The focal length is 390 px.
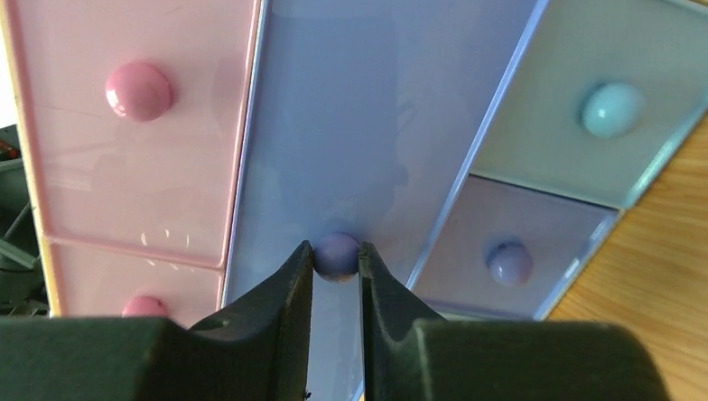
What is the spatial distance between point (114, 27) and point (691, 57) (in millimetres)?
196

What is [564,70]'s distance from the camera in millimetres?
138

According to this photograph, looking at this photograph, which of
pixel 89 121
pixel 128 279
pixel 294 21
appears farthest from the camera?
pixel 128 279

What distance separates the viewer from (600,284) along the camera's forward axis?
0.171 metres

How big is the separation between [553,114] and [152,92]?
14.2 cm

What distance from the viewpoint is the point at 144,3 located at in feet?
0.381

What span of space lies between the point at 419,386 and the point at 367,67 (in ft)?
0.356

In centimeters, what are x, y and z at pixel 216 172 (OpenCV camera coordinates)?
(-5.2, -1.0, 14.6)

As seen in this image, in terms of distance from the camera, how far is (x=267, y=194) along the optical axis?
0.474 feet

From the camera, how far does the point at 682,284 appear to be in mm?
136

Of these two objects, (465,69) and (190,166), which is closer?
(465,69)

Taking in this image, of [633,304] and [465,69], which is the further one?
[633,304]

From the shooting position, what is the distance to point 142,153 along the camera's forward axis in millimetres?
143

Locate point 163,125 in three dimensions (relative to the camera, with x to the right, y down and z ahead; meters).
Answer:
(-0.068, -0.027, 0.138)

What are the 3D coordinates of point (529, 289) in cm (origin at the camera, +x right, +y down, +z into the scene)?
(8.8, 4.5, 19.4)

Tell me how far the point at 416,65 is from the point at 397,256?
7.4 centimetres

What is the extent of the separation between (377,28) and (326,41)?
16mm

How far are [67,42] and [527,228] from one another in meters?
0.188

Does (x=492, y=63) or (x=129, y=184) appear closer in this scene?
(x=492, y=63)

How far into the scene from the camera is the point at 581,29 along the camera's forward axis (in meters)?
0.131

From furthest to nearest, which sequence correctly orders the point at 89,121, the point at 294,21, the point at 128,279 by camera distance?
the point at 128,279 → the point at 89,121 → the point at 294,21

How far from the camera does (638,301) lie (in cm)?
15.1

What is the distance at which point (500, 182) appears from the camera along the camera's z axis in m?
0.160
